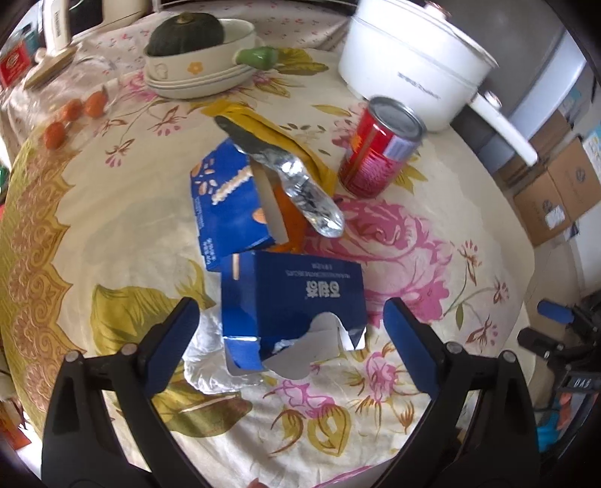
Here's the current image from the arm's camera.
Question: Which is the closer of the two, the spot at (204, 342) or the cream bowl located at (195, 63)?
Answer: The spot at (204, 342)

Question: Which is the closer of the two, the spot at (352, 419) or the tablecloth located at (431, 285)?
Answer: The spot at (352, 419)

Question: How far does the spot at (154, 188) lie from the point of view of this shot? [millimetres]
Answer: 180 mm

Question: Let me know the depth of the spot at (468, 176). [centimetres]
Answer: 26.8 cm

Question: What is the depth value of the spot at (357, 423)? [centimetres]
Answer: 12.7 cm

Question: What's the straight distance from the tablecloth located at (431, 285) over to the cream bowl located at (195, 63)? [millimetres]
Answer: 326 mm

